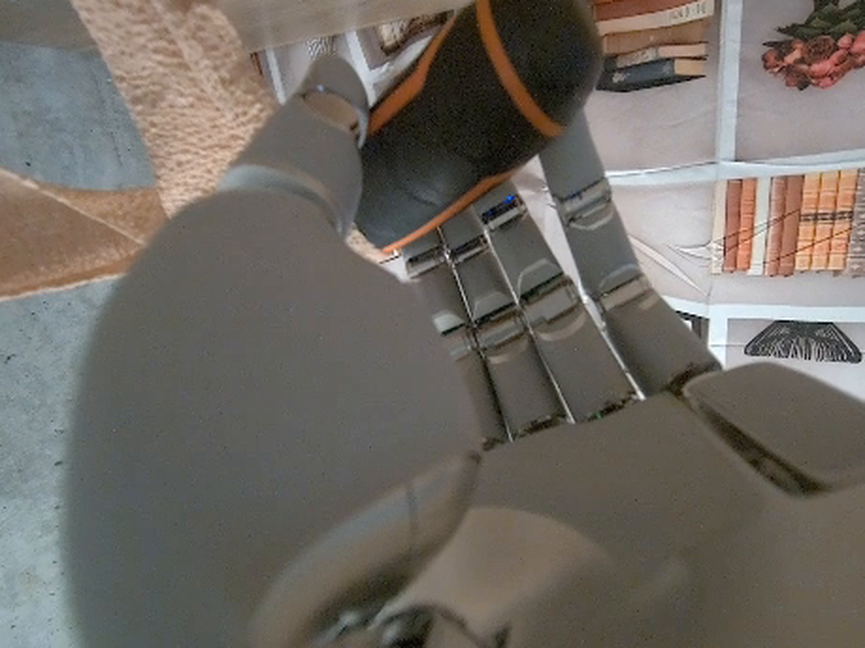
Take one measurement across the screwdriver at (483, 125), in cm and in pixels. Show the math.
Actual size ~ 3.6 cm
Endpoints: (417, 59), (523, 165)
Apparent size = sqrt((523 - 417)**2 + (165 - 59)**2) = 150 px
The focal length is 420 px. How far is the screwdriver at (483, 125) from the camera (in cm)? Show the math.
Depth = focal length * actual size / apparent size = 420 * 3.6 / 150 = 10.1 cm
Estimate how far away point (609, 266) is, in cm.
12.2
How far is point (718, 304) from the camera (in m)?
0.525
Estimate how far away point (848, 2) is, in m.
0.397
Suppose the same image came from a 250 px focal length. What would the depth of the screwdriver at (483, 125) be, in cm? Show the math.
Depth = focal length * actual size / apparent size = 250 * 3.6 / 150 = 6.0 cm
